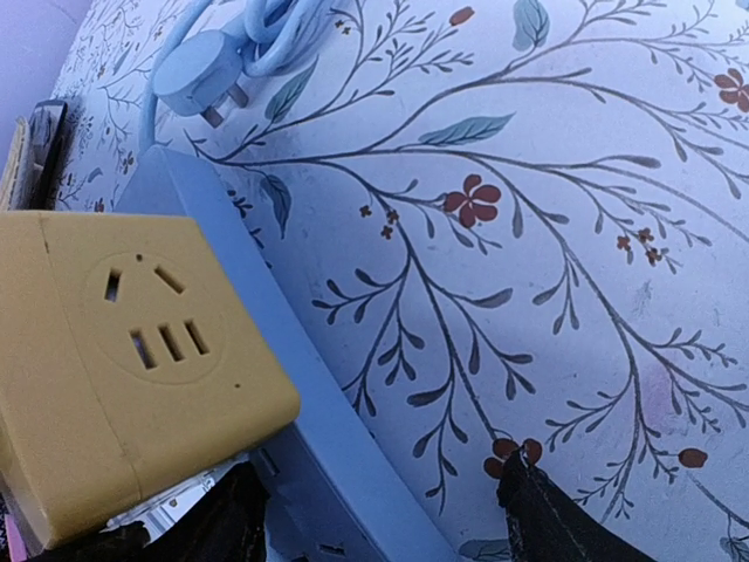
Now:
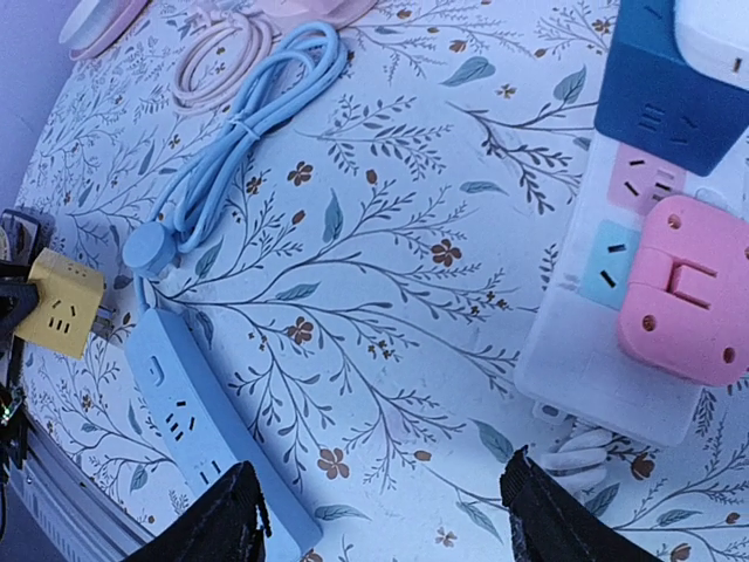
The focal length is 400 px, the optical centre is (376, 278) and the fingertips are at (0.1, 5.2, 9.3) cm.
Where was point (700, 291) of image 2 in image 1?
out of view
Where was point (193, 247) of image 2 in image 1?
[270, 71]
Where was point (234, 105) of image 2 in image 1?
out of view
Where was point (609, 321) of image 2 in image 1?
out of view
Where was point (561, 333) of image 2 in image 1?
out of view
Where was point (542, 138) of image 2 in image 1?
out of view
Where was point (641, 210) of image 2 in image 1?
out of view
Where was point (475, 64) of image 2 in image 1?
out of view
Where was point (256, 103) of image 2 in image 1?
out of view
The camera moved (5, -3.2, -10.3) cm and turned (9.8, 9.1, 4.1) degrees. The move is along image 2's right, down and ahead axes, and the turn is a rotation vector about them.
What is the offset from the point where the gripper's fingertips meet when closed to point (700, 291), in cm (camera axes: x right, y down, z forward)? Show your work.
Match in image 1: out of view, so can't triangulate
Estimated depth ≈ 11.1 cm
Right of the camera ≈ 11.7 cm
Down from the camera ≈ 0.5 cm
From the fingertips = (right, down, depth) - fingertips = (11.7, 0.5, 11.1) - (0.1, 5.2, 9.3) = (11.6, -4.7, 1.8) cm
Is that point where the fingertips would close? no
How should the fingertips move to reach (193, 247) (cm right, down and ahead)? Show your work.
Match in image 1: (270, 71)
Lens distortion: too large to triangulate
Estimated depth ≈ 24.2 cm
Right of the camera ≈ -11.9 cm
Down from the camera ≈ -2.0 cm
From the fingertips = (right, down, depth) - fingertips = (-11.9, -2.0, 24.2) - (0.1, 5.2, 9.3) = (-12.0, -7.2, 14.9) cm
Is that point where the fingertips would close? no
